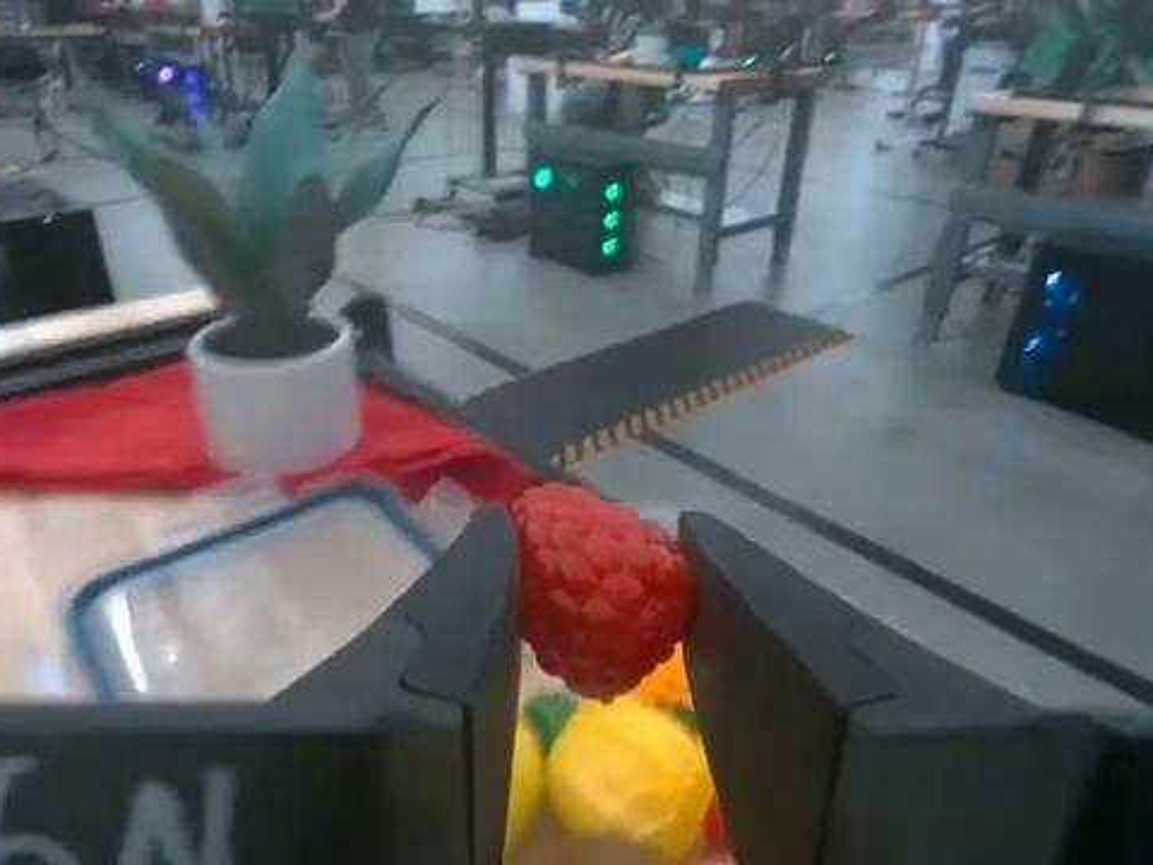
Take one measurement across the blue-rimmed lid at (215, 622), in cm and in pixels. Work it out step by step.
Real span ≈ 17.0 cm
Endpoints: (84, 674), (431, 539)
Span in pixels = √((431 − 84)² + (674 − 539)²) = 372 px
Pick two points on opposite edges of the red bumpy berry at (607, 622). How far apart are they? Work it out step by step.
Real span ≈ 2.5 cm
Endpoints: (599, 497), (612, 696)
Span in pixels = √((612 − 599)² + (696 − 497)²) = 199 px
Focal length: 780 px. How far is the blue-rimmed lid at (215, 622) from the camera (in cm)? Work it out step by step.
Depth = focal length × real span ÷ span in pixels = 780 × 17.0 ÷ 372 = 35.6 cm
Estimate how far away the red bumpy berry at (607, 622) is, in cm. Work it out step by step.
Depth = focal length × real span ÷ span in pixels = 780 × 2.5 ÷ 199 = 9.8 cm
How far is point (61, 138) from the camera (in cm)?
450.3
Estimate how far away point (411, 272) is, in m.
3.618
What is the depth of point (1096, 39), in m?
2.712
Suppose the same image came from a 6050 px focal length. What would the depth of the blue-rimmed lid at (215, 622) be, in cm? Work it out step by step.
Depth = focal length × real span ÷ span in pixels = 6050 × 17.0 ÷ 372 = 276.5 cm
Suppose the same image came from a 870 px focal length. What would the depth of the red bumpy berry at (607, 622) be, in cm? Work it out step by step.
Depth = focal length × real span ÷ span in pixels = 870 × 2.5 ÷ 199 = 10.9 cm
